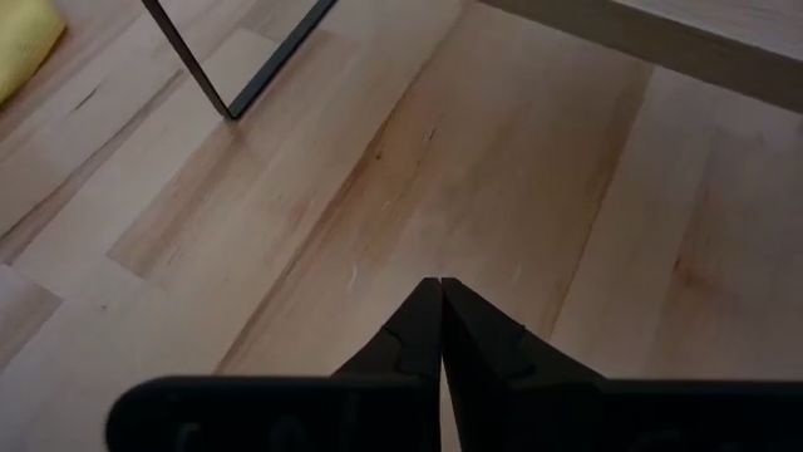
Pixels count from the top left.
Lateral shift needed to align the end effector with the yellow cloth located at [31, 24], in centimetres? 26.3 centimetres to the left, roughly.
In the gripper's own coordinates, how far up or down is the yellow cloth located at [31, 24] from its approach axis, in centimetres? The gripper should go 9.3 centimetres up.
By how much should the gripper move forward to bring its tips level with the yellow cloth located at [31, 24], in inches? 8.1 inches in the pointing direction.
